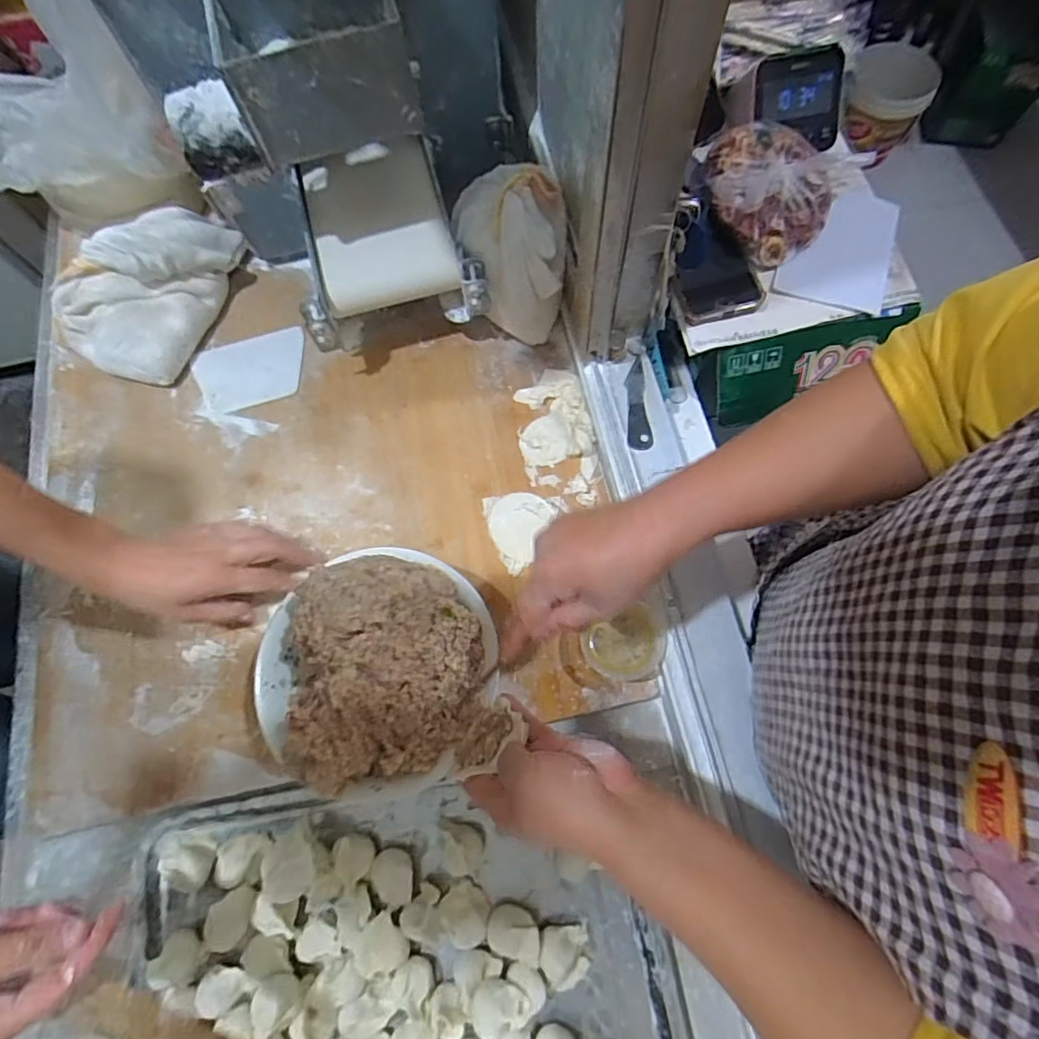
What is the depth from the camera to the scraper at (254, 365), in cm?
63.1
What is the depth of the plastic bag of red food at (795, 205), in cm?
58.8
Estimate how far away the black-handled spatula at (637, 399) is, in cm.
57.9
